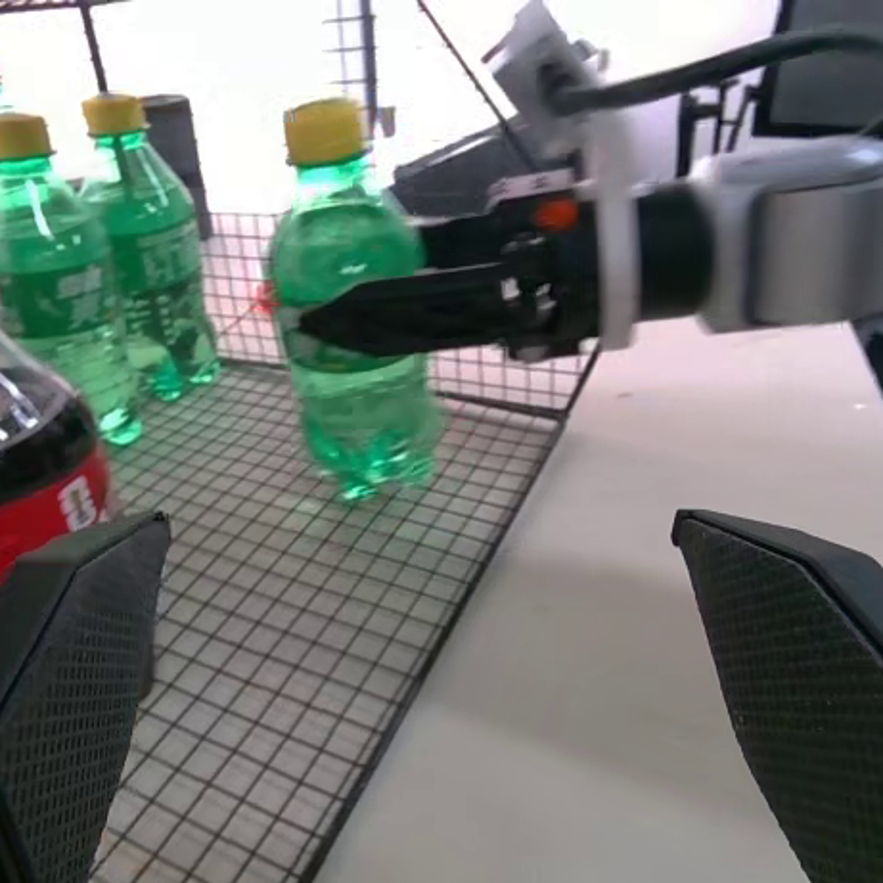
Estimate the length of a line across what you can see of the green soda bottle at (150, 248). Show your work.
Actual span ~ 15.7 cm
Edges: (105, 96), (192, 385)
Apparent span = sqrt((192 - 105)**2 + (385 - 96)**2) = 302 px
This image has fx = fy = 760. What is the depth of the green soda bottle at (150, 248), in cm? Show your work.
Depth = focal length * actual span / apparent span = 760 * 15.7 / 302 = 39.5 cm
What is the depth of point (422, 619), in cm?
28.1
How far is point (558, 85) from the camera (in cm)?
24.7
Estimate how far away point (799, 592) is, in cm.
7.6
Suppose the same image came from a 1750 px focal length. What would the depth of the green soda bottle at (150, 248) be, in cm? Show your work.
Depth = focal length * actual span / apparent span = 1750 * 15.7 / 302 = 91.0 cm
